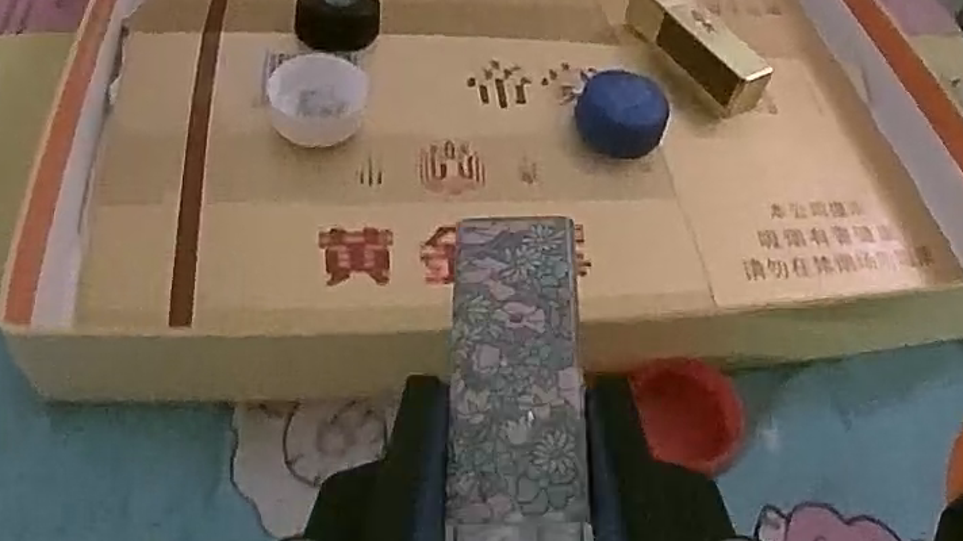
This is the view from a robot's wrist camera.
Set the gripper width for the blue cap at 617,103: how wide is it, in m? 0.030
Estimate, in the real 3D scene, the distance from the blue cap at 617,103 to the black cap at 340,18. I need it in m. 0.096
